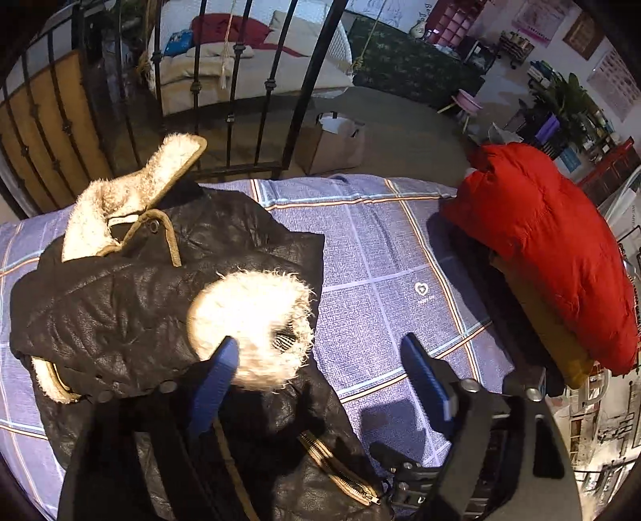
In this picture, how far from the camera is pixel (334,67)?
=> About 44.7 in.
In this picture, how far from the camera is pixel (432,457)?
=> About 11.2 in.
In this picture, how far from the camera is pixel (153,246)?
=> About 8.3 in.
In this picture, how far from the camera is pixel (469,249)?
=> About 19.9 in.
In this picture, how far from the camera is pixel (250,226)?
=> About 11.5 in.
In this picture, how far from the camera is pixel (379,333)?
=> About 13.8 in.
